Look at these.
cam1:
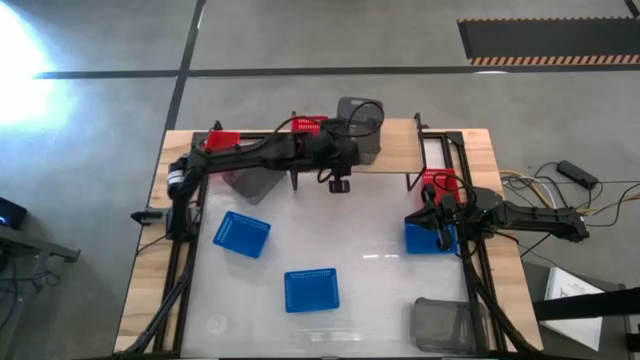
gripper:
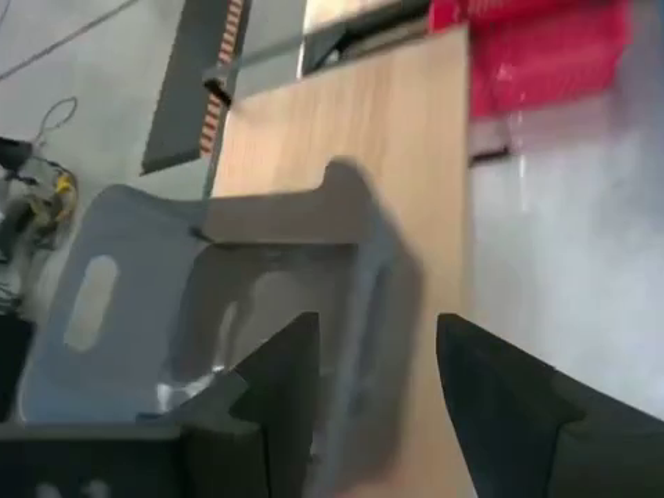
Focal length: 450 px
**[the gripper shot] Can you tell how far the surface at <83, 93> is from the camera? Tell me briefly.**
301.0 centimeters.

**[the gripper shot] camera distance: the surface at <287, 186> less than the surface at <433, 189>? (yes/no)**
no

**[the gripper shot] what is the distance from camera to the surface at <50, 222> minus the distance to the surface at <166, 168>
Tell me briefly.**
Estimated 43.3 centimeters.

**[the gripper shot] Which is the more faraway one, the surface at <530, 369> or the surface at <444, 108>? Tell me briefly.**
That's the surface at <444, 108>.

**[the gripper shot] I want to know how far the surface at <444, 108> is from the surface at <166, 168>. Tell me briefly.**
Roughly 214.5 centimeters in a straight line.

